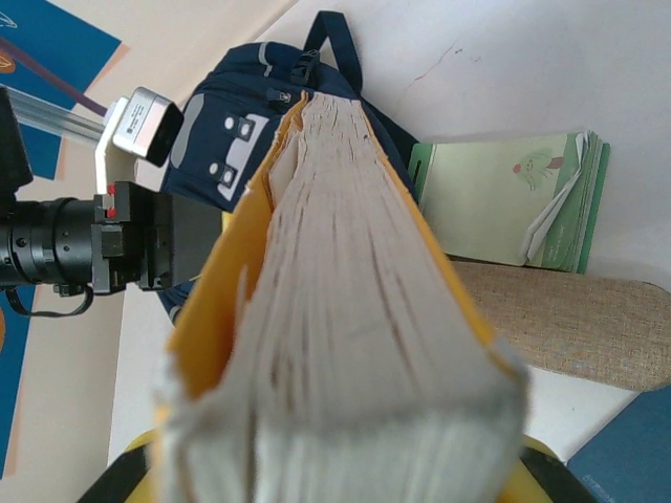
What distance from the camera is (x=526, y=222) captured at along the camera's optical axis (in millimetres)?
276

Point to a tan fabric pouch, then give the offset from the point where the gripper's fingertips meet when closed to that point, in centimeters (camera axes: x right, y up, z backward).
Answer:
[571,320], offset (13.6, -0.6, -14.1)

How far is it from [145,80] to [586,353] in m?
0.80

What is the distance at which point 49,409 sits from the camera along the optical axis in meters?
0.70

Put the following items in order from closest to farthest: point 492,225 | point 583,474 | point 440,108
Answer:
point 583,474
point 492,225
point 440,108

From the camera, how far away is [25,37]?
650 millimetres

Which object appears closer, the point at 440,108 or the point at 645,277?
the point at 645,277

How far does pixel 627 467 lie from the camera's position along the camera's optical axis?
0.739 feet

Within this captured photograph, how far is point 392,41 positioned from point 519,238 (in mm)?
268

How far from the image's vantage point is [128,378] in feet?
2.28

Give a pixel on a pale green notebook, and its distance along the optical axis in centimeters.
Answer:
[493,200], 30.0 centimeters

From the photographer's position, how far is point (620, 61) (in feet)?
0.91

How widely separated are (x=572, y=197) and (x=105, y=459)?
0.86 meters

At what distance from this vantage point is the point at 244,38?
0.67m

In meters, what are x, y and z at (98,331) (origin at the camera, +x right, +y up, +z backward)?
(-0.454, -0.155, -0.788)

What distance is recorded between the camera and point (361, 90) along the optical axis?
44.4 centimetres

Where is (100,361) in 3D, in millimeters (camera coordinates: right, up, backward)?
(-445, -209, -779)

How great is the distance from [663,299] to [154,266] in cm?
29.5

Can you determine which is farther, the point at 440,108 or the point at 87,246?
the point at 440,108
